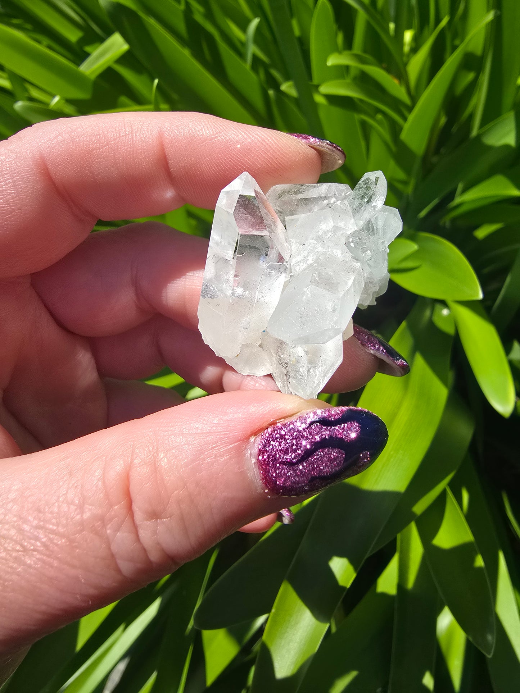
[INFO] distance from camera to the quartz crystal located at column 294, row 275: 10.4 centimeters.
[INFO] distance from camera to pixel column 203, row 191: 13.2 centimeters.
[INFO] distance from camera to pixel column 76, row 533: 9.5 centimeters.
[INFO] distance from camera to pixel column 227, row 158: 12.4 centimeters.
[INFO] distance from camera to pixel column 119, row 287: 13.8 centimeters.
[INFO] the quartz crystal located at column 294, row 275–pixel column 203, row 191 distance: 3.9 centimeters.
